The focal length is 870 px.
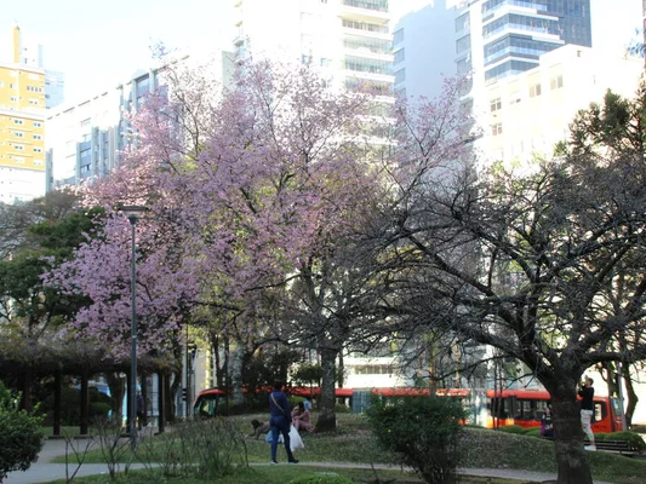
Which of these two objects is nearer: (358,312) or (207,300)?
(358,312)

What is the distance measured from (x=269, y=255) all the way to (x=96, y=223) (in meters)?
13.3

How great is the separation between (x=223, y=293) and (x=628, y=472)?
10.8 metres

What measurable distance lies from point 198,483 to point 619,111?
15737mm

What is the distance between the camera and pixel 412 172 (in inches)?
971

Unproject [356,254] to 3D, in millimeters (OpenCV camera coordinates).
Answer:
(550, 206, 14164)

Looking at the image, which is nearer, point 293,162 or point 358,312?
point 358,312

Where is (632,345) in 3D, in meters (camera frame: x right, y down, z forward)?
(4.68, 1.57, 13.25)

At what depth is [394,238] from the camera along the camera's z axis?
13.6 meters

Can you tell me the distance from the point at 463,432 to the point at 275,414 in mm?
3903

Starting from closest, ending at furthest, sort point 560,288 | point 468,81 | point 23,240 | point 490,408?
1. point 560,288
2. point 468,81
3. point 490,408
4. point 23,240

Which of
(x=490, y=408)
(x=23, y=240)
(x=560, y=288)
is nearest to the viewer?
(x=560, y=288)

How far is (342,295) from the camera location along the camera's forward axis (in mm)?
15180

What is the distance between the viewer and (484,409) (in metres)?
38.4

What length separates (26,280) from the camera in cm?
3571

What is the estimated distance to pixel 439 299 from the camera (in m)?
13.9

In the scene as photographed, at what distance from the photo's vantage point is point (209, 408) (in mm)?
36278

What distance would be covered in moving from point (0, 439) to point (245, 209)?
515 inches

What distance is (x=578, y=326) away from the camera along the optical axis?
12.9 m

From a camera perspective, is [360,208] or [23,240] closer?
[360,208]

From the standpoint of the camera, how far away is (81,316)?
25198 mm

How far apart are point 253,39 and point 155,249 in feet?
184

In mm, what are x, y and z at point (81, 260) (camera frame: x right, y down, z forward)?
(-7104, 553, 25745)
